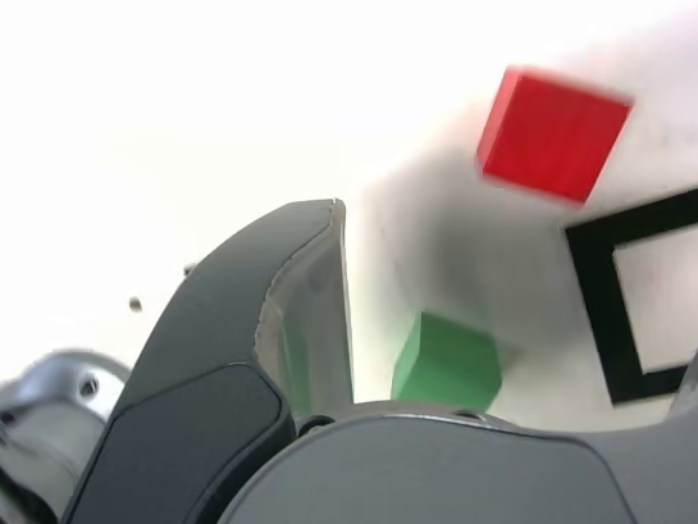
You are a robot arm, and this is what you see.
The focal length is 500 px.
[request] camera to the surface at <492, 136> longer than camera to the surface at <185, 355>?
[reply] yes
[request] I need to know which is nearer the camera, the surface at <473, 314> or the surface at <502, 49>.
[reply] surface at <502, 49>
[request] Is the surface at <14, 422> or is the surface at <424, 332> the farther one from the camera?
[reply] surface at <14, 422>
